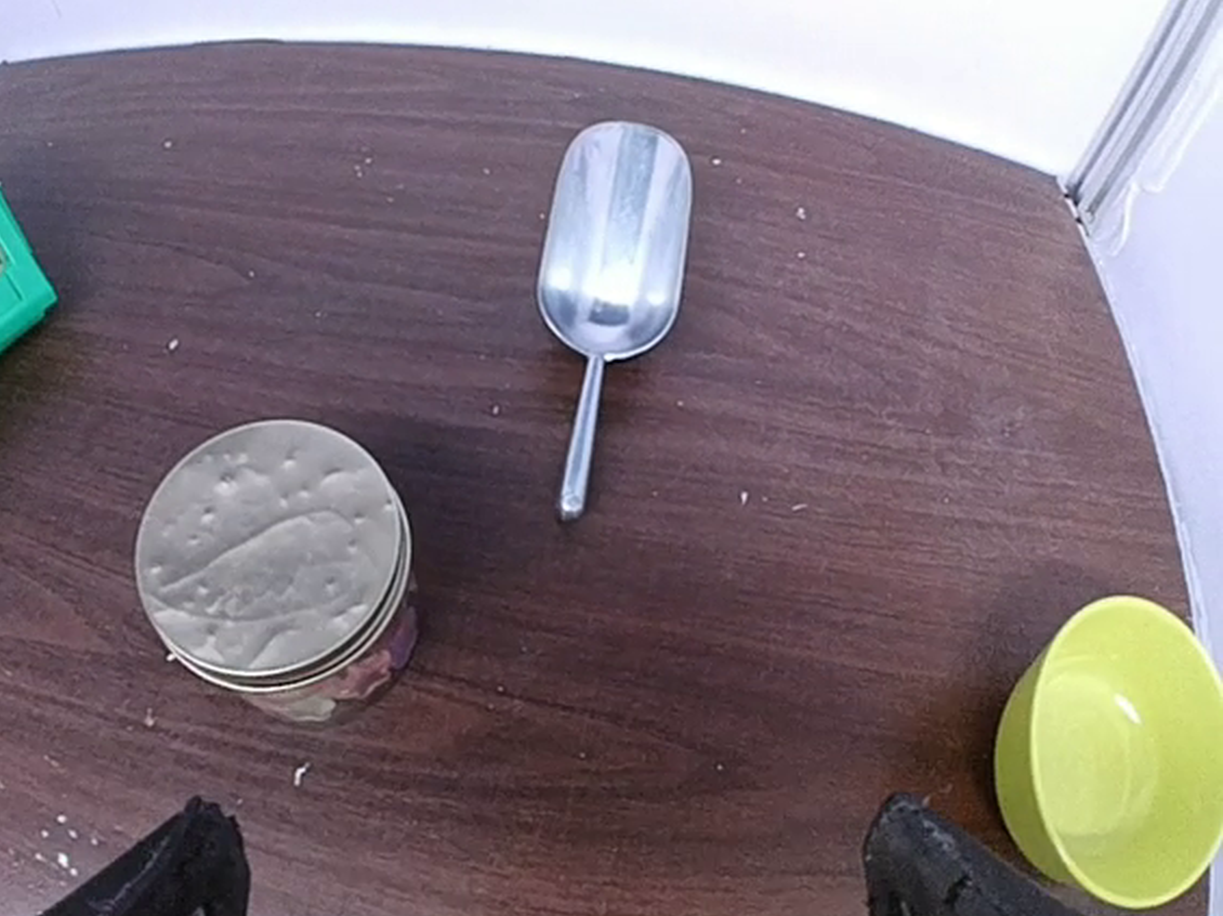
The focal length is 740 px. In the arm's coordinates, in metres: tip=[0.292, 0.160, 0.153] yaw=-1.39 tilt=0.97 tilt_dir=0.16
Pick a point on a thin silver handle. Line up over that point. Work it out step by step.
Thin silver handle: at (585, 425)
Spot straight below the gripper: (543, 862)
Offset right in the picture ≈ 0.017 m
Offset up in the picture ≈ 0.153 m
Picture right, in the arm's axes = (cos(yaw), sin(yaw)) = (cos(-1.39), sin(-1.39)) = (0.180, -0.984)
Picture up, in the arm's axes = (-sin(yaw), cos(yaw)) = (0.984, 0.180)
Move = offset right × picture right + offset up × picture up = 0.017 × (0.180, -0.984) + 0.153 × (0.984, 0.180) = (0.154, 0.011) m
Target = tip + move = (0.292, 0.160) + (0.154, 0.011) = (0.446, 0.171) m
Distance to move = √(0.154² + 0.011²) = 0.154 m
Lined up before the move (within 0.02 m)? 0.154 ≥ 0.02, so no
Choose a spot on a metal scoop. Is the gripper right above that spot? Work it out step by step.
Metal scoop: at (624, 191)
Spot straight below the gripper: (543, 862)
Offset right in the picture ≈ 0.035 m
Offset up in the picture ≈ 0.248 m
Picture right, in the arm's axes = (cos(yaw), sin(yaw)) = (cos(-1.39), sin(-1.39)) = (0.180, -0.984)
Picture up, in the arm's axes = (-sin(yaw), cos(yaw)) = (0.984, 0.180)
Move = offset right × picture right + offset up × picture up = 0.035 × (0.180, -0.984) + 0.248 × (0.984, 0.180) = (0.250, 0.010) m
Target = tip + move = (0.292, 0.160) + (0.250, 0.010) = (0.542, 0.170) m
Distance to move = √(0.250² + 0.010²) = 0.250 m
Lined up (within 0.02 m)? 0.250 ≥ 0.02, so no
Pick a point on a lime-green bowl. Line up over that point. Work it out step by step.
Lime-green bowl: at (1109, 761)
Spot straight below the gripper: (543, 862)
Offset right in the picture ≈ 0.229 m
Offset up in the picture ≈ 0.007 m
Picture right, in the arm's axes = (cos(yaw), sin(yaw)) = (cos(-1.39), sin(-1.39)) = (0.180, -0.984)
Picture up, in the arm's axes = (-sin(yaw), cos(yaw)) = (0.984, 0.180)
Move = offset right × picture right + offset up × picture up = 0.229 × (0.180, -0.984) + 0.007 × (0.984, 0.180) = (0.048, -0.224) m
Target = tip + move = (0.292, 0.160) + (0.048, -0.224) = (0.340, -0.064) m
Distance to move = √(0.048² + (-0.224)²) = 0.229 m
Lined up before the move (within 0.02 m)? 0.229 ≥ 0.02, so no
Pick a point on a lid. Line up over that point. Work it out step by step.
Lid: at (273, 533)
Spot straight below the gripper: (543, 862)
Offset right in the picture ≈ -0.077 m
Offset up in the picture ≈ 0.086 m
Picture right, in the arm's axes = (cos(yaw), sin(yaw)) = (cos(-1.39), sin(-1.39)) = (0.180, -0.984)
Picture up, in the arm's axes = (-sin(yaw), cos(yaw)) = (0.984, 0.180)
Move = offset right × picture right + offset up × picture up = -0.077 × (0.180, -0.984) + 0.086 × (0.984, 0.180) = (0.071, 0.091) m
Target = tip + move = (0.292, 0.160) + (0.071, 0.091) = (0.363, 0.251) m
Distance to move = √(0.071² + 0.091²) = 0.115 m
Lined up before the move (within 0.02 m)? 0.115 ≥ 0.02, so no
